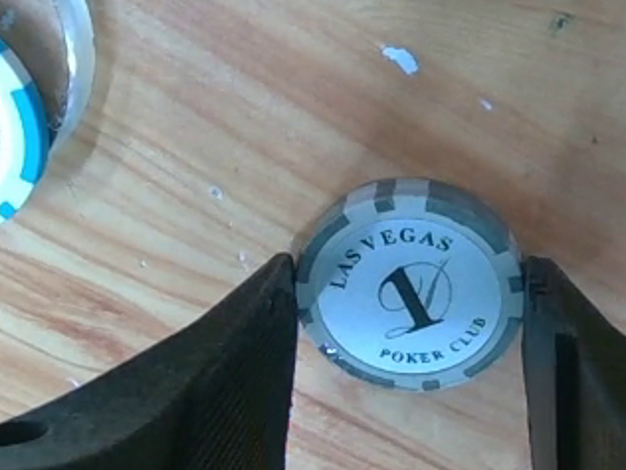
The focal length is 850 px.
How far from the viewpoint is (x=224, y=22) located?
136 mm

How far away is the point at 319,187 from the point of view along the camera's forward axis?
0.482ft

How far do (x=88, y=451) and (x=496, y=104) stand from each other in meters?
0.086

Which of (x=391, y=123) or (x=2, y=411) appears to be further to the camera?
(x=2, y=411)

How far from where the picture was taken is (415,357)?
0.491 ft

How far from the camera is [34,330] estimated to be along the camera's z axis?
0.566 ft

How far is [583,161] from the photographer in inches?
5.35

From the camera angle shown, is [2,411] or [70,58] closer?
[70,58]

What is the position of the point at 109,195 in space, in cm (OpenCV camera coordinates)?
(-3.4, -0.7, 15.5)

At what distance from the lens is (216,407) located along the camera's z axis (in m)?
0.100

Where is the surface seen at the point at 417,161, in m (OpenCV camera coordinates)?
(0.018, -0.012, 0.141)

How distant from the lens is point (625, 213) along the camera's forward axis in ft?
0.456

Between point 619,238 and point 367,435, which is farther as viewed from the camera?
point 367,435

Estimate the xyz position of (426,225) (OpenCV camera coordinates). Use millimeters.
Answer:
(19, -2, 137)

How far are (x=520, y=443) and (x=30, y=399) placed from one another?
97 millimetres

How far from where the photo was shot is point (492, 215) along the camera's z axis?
0.458 ft

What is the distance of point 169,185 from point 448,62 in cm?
5.3

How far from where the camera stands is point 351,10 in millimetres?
131

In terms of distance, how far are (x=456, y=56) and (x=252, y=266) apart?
2.11 inches

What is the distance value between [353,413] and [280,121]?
2.41 inches

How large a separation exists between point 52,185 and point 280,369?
54mm
